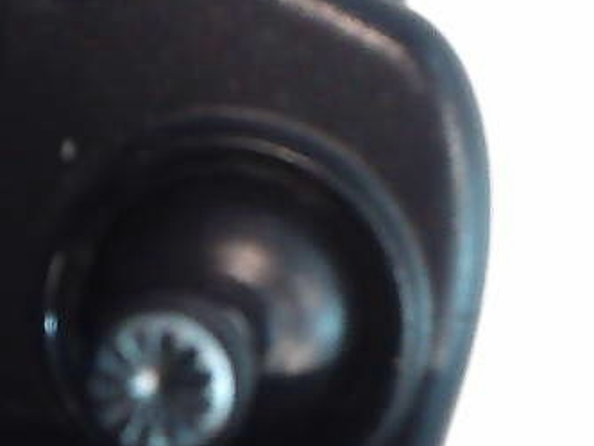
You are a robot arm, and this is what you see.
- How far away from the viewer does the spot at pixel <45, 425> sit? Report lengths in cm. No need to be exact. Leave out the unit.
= 7
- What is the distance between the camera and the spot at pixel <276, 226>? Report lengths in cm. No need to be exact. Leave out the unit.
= 7
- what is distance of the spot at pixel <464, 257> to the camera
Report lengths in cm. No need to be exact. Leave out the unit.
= 7
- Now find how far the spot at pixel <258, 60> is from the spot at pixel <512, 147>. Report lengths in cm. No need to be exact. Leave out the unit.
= 4
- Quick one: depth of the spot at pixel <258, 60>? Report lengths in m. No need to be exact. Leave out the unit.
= 0.07
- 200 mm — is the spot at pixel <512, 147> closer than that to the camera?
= Yes.
